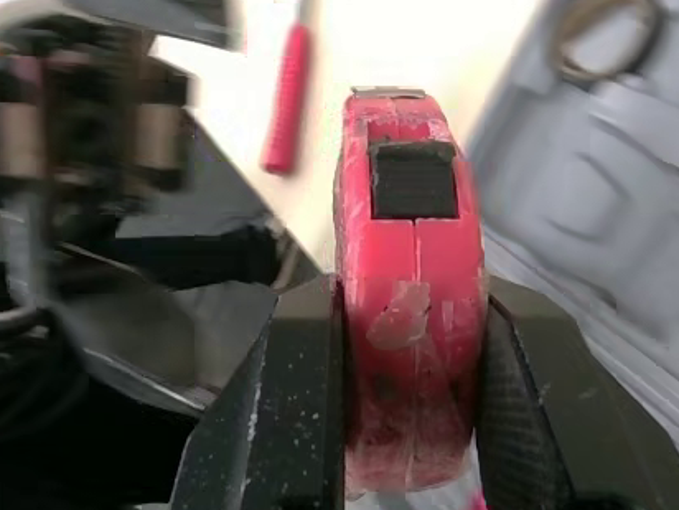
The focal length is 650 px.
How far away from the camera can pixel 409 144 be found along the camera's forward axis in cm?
9.0

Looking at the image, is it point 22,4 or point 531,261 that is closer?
point 22,4

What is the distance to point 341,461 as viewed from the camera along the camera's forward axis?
63 mm

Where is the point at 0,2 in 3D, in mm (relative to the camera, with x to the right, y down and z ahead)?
(-92, -69, 175)

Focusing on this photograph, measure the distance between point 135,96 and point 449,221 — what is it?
136 mm

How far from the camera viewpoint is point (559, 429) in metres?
0.062

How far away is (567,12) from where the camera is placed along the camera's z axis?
248 mm

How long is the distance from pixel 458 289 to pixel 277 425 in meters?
0.029

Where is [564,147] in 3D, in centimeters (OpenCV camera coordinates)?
(8.6, -4.1, 24.4)

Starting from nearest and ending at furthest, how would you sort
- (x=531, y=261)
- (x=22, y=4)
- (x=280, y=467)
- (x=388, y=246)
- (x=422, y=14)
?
(x=280, y=467), (x=388, y=246), (x=22, y=4), (x=531, y=261), (x=422, y=14)

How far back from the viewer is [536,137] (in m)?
0.256

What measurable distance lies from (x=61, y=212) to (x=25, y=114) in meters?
0.031

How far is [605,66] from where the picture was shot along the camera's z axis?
23.3 cm

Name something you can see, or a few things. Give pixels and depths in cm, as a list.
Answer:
- hammer (297, 42): 43.1 cm

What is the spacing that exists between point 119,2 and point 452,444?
13.0 cm

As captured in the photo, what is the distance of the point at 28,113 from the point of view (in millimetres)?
175

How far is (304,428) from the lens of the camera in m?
0.062

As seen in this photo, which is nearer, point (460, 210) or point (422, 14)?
point (460, 210)
